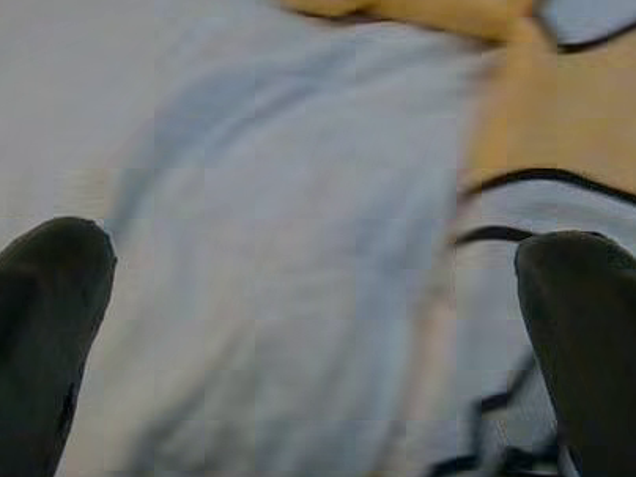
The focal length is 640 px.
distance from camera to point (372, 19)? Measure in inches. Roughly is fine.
Roughly 15 in from the viewpoint.
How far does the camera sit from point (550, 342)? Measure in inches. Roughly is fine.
Its depth is about 4 in.
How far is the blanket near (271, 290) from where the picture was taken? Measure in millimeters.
It's roughly 270 mm from the lens.
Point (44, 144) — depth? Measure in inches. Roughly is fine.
Depth: 13 in.
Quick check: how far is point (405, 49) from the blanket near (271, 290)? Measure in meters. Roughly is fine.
Close to 0.17 m.
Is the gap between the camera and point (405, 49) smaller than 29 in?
yep
